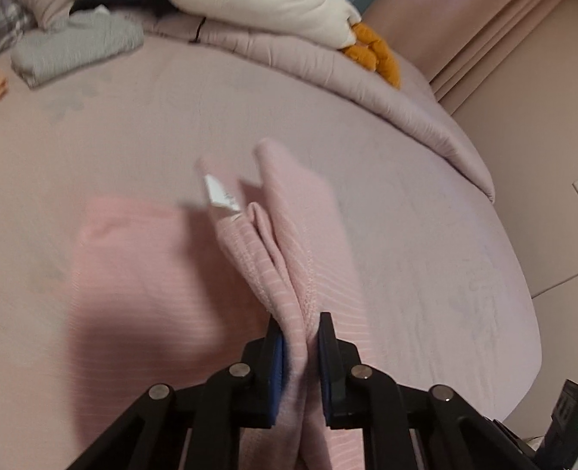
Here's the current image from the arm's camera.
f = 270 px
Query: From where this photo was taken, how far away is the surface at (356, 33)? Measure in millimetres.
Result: Approximately 580 mm.
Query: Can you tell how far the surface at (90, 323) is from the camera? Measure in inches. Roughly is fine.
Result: Approximately 5 in.
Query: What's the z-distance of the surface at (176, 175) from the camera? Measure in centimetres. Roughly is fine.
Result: Approximately 24 cm.
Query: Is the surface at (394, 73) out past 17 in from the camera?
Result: Yes.
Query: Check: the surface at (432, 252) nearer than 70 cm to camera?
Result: Yes.
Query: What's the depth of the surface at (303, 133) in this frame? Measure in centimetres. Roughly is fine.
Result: Approximately 39 cm.
